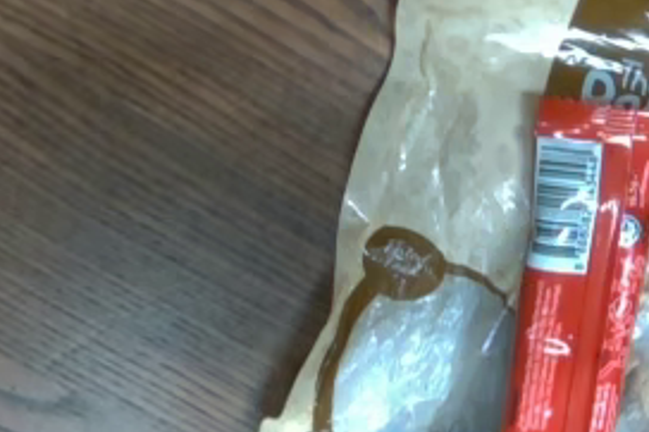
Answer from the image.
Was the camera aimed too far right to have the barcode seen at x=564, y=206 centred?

no

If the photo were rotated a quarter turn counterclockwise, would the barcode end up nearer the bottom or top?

top

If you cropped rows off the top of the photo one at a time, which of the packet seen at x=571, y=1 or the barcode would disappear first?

the packet

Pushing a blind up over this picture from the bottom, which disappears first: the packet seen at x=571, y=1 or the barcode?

the barcode

